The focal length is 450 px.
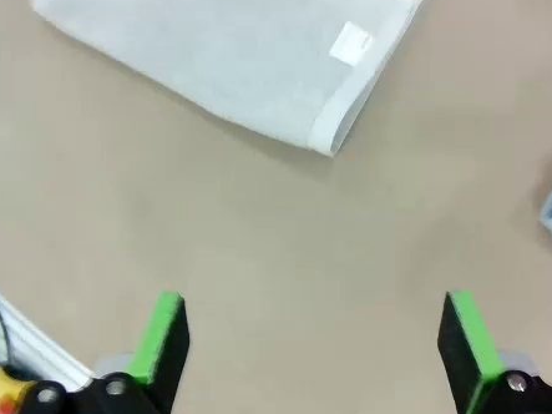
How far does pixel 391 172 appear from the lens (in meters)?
0.363

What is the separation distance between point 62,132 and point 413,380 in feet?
1.349

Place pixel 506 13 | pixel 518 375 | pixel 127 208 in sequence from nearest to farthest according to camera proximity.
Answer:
pixel 518 375 → pixel 506 13 → pixel 127 208

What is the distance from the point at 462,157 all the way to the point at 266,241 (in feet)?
0.595

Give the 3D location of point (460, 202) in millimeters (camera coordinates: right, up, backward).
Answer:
(153, 3, -355)

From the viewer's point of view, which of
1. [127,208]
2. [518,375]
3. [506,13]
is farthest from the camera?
[127,208]

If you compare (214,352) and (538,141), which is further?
(214,352)

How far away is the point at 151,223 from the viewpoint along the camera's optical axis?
408mm

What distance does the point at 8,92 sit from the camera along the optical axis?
0.424 metres

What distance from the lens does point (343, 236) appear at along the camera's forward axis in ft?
1.236

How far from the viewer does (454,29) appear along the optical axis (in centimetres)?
33.9

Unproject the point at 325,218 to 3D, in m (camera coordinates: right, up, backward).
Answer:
(0.042, -0.010, -0.378)

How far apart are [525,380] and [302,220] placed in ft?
0.971

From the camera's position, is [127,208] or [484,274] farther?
[127,208]

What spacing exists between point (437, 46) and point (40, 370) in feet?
2.356

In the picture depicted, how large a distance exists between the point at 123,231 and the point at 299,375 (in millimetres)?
213

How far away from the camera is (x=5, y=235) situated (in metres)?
0.446

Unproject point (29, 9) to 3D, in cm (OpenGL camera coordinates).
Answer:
(-27.1, 21.1, -40.9)

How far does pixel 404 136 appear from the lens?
0.358m

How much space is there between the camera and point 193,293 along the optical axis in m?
0.409

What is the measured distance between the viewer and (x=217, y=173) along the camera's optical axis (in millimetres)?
391

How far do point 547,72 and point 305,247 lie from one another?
0.261 meters

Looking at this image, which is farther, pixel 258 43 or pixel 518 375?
pixel 258 43
